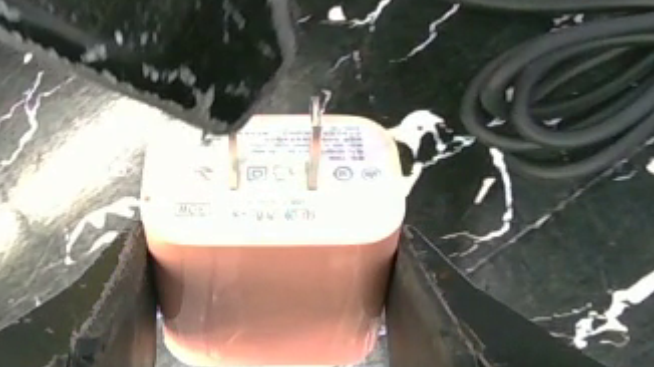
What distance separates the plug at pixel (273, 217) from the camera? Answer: 12.1 centimeters.
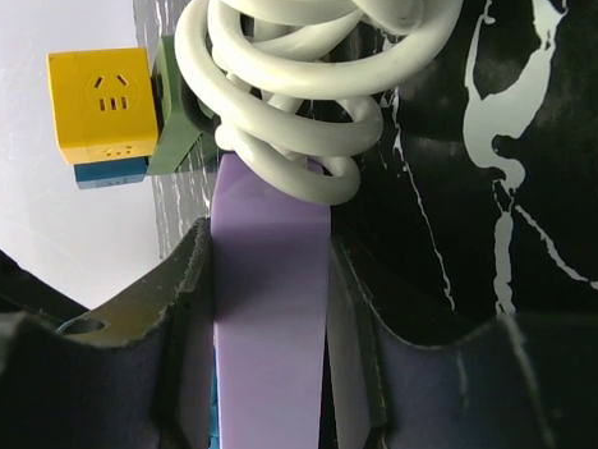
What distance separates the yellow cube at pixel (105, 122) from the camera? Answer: 29.9 centimeters.
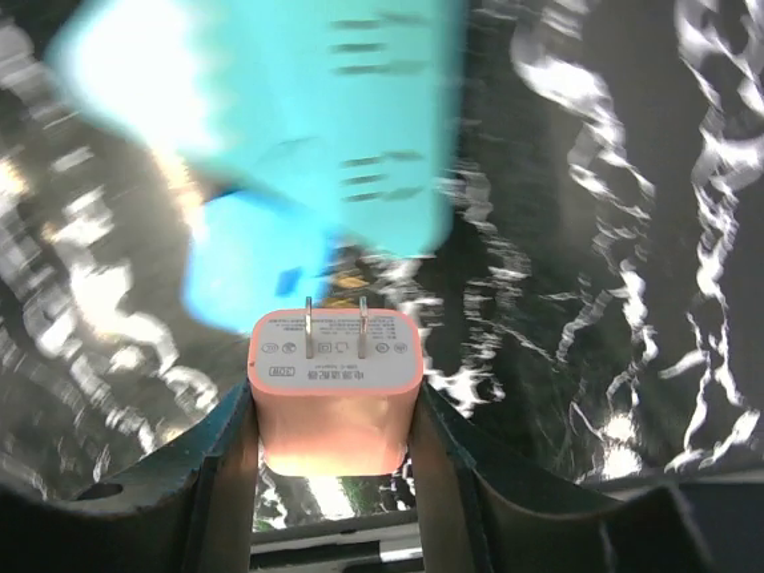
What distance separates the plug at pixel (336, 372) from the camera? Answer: 12.2 centimeters.
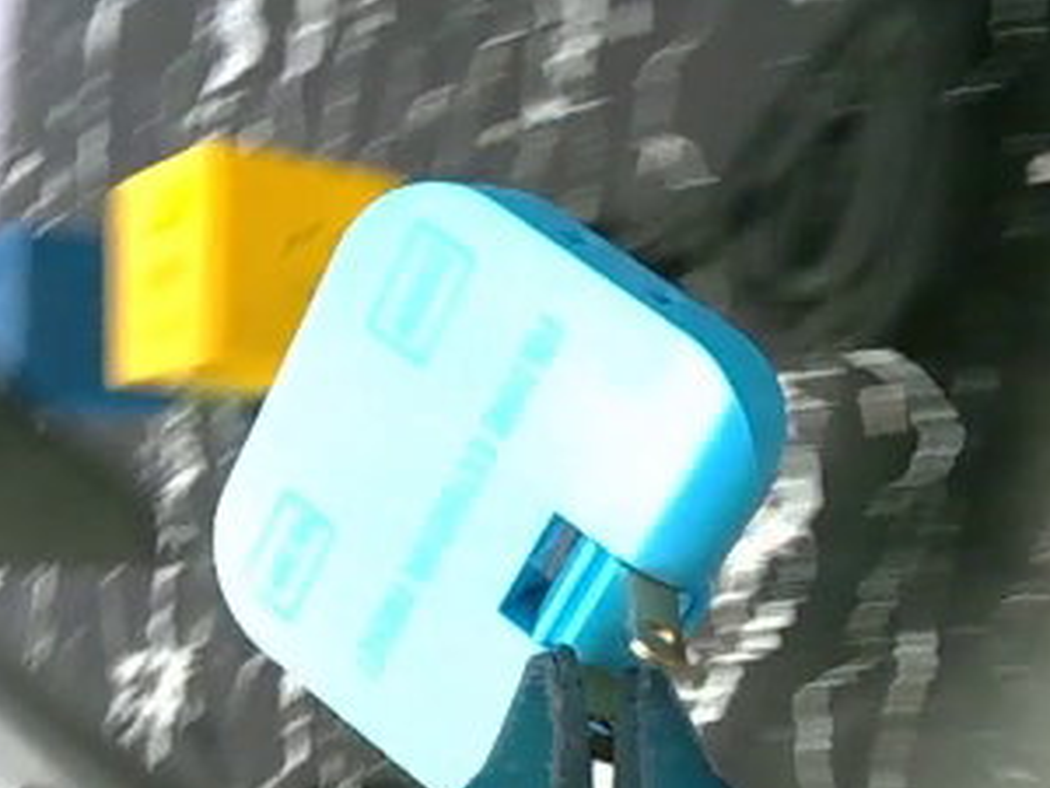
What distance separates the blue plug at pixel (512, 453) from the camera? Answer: 14.9 centimeters.
